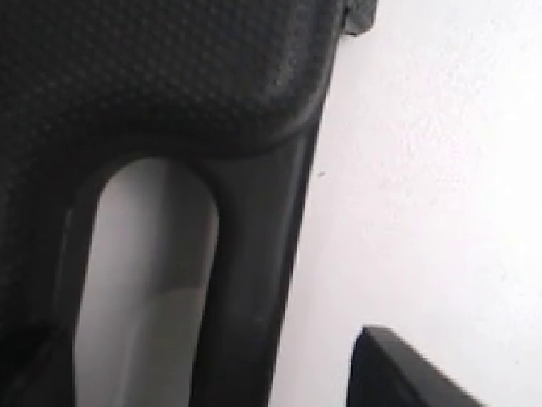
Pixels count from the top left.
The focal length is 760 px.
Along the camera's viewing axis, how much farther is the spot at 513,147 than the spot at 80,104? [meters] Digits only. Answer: 0.059
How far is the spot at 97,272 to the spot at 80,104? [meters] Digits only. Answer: 0.062
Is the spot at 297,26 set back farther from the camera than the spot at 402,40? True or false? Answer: False.
